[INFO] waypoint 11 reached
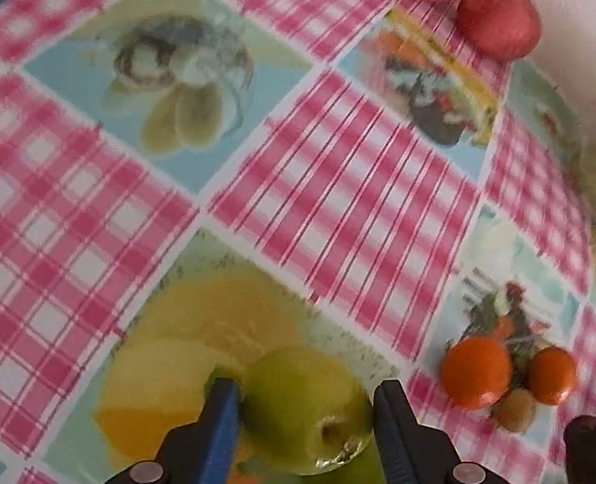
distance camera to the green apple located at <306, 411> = 10.1 cm
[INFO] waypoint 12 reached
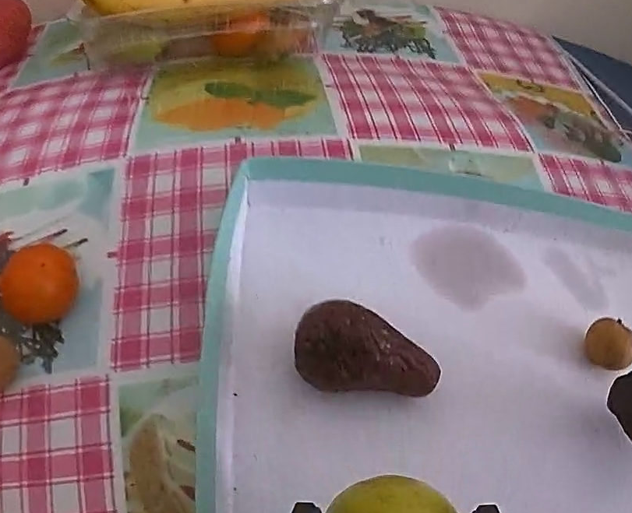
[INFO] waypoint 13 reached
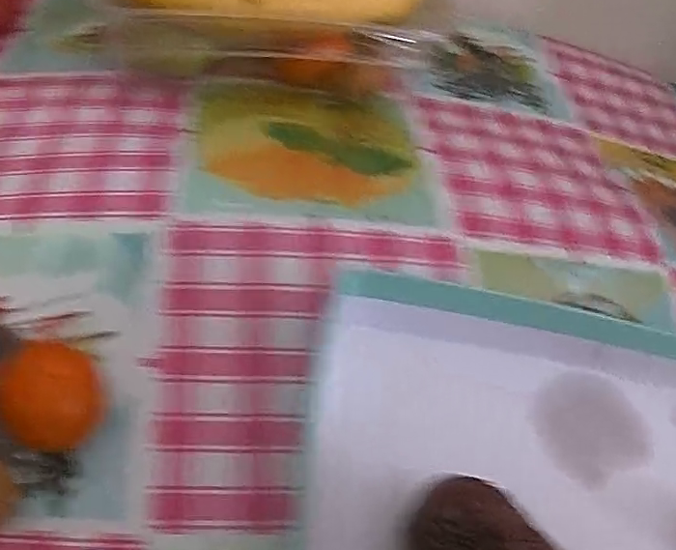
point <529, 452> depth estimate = 20.1 cm
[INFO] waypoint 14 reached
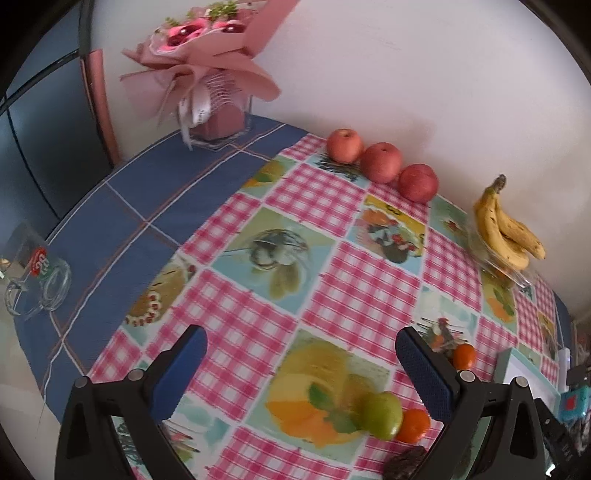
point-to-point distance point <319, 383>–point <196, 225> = 24.1 cm
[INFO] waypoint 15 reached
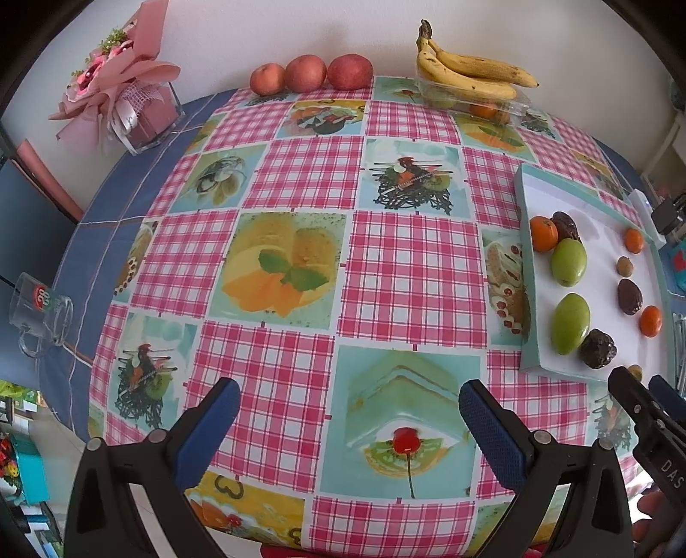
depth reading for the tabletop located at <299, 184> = 26.0 cm
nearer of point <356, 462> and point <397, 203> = Point <356, 462>
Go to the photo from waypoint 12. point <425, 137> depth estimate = 27.5 cm
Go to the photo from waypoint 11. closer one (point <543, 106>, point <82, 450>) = Point <82, 450>
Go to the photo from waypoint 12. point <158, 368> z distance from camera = 18.2 cm
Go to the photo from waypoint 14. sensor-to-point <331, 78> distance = 34.6 cm
